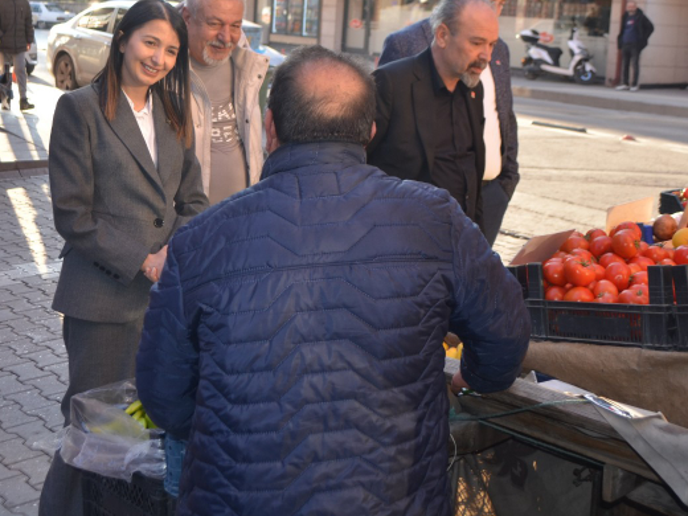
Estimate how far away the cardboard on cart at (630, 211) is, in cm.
438.3
